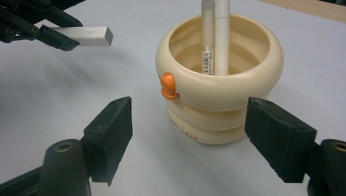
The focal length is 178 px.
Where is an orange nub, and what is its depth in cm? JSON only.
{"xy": [169, 86], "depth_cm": 12.9}
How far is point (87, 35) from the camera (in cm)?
22.1
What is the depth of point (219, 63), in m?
0.161
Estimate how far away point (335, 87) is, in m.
0.212
